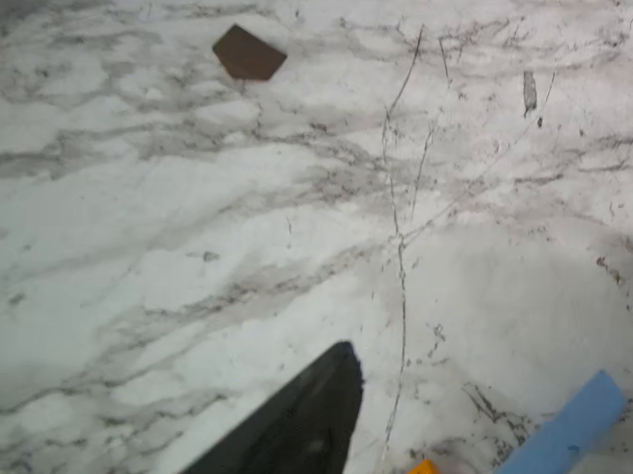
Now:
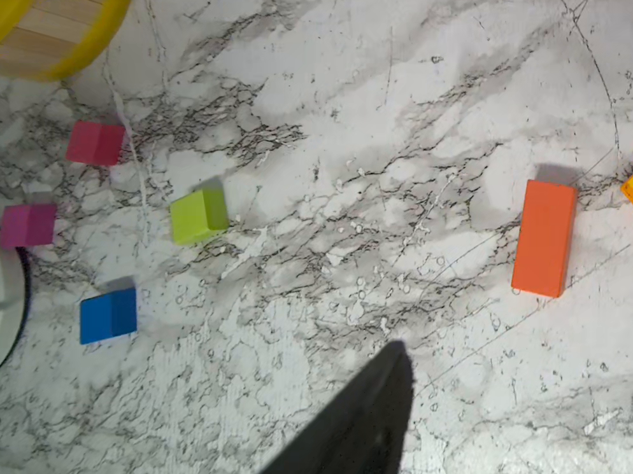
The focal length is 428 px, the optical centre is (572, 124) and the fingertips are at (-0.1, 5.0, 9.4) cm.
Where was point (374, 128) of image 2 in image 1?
[56, 333]
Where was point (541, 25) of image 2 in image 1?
[359, 244]
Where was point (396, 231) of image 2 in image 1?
out of view
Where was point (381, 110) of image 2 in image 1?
[87, 309]
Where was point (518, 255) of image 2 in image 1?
out of view
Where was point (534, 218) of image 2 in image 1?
out of view
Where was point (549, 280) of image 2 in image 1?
out of view
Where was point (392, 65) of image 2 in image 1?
[149, 250]
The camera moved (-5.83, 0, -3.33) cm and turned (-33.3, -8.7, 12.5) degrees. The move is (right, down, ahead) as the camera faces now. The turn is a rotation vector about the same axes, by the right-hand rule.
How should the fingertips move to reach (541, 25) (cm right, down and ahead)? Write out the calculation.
In image 1: (359, 244)
Lens distortion: small
Corrected for the turn = (359, 244) rotated by (33.3, 8.7, -12.5) degrees = (440, 24)
Shift in x = 440 - 541 = -101 px
Pixels from centre = 440 - 572 = -132 px
Depth = (focal length × move right - pixels from centre × move ahead) / shift = (428 × (-5.83) - (-132) × (-3.33)) / (-101) = (-2495.24 - 439.56) / (-101) = -2934.8 / (-101) = 29.1 cm
Right of the camera ≈ -2.1 cm
Down from the camera ≈ -6.3 cm
From the fingertips = (right, down, depth) - fingertips = (-2.1, -6.3, 29.1) - (-0.1, 5.0, 9.4) = (-2.0, -11.3, 19.7) cm
Is that point where the fingertips would close? no
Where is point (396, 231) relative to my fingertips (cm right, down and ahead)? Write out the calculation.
In image 1: out of view, so can't triangulate
Estimated depth ≈ 28.4 cm
Right of the camera ≈ -11.7 cm
Down from the camera ≈ 6.7 cm
From the fingertips = (right, down, depth) - fingertips = (-11.7, 6.7, 28.4) - (-0.1, 5.0, 9.4) = (-11.6, 1.7, 19.0) cm
Is that point where the fingertips would close? no
